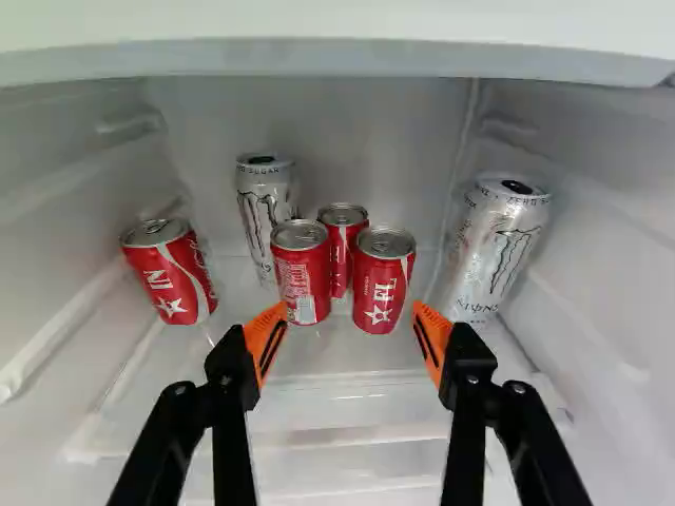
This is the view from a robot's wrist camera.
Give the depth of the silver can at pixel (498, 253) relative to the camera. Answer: 20.5 centimeters
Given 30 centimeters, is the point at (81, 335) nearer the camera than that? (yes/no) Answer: yes
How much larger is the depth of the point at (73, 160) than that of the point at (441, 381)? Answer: 5.2 centimeters
